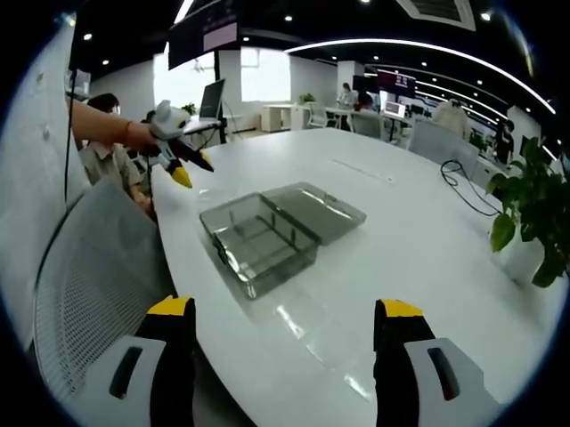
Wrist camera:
Prompt: For this image, determine the depth of pixel (x=276, y=312).
Response: 20 centimetres

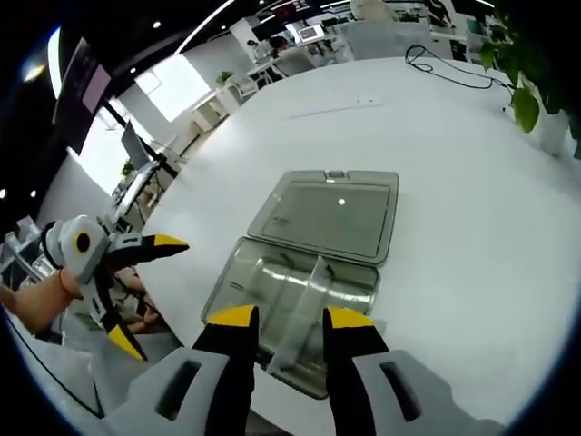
Prompt: For this image, determine the depth of pixel (x=310, y=371).
Response: 14 centimetres

